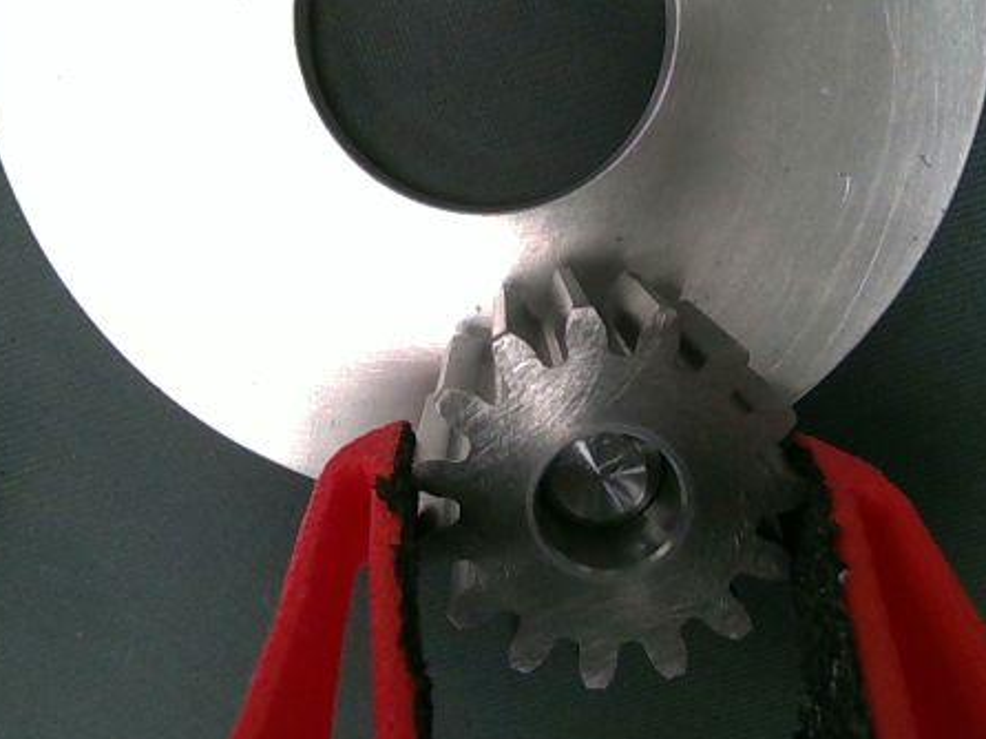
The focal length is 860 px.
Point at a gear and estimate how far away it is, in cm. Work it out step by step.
Location: (615, 474)
Endpoints: (593, 687), (624, 274)
Size in the image = √((624 - 593)² + (687 - 274)²) = 414 px
Real size ≈ 4.9 cm
Depth = focal length · real size / size in the image = 860 · 4.9 / 414 = 10.2 cm
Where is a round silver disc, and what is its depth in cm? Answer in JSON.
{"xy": [290, 297], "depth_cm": 11.9}
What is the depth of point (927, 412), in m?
0.129
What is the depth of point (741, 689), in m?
0.136
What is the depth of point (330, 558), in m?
0.078
